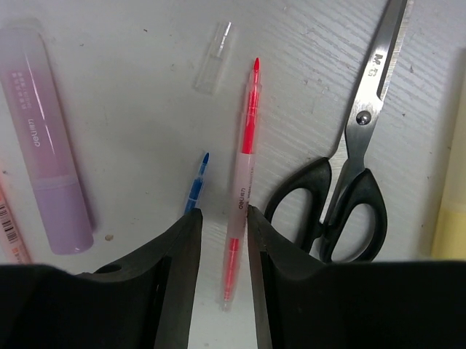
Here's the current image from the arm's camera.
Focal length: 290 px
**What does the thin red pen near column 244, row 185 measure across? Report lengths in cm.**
1.0 cm.

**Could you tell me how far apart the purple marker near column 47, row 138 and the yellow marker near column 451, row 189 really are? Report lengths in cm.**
20.6 cm.

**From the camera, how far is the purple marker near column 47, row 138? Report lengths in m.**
0.146 m.

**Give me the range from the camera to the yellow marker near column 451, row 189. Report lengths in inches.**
5.6 in.

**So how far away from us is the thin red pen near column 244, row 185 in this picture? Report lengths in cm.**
15.9 cm.

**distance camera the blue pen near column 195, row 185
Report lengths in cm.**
15.8 cm.

